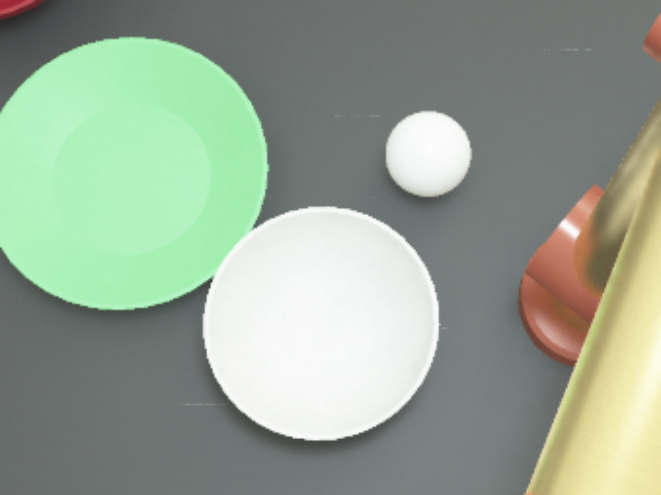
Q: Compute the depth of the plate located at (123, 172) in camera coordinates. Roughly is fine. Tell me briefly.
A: 95 cm from the camera.
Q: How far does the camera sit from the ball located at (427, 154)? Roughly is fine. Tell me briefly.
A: Its depth is about 88 cm.
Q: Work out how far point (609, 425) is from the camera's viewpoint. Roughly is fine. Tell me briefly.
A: Depth: 45 cm.
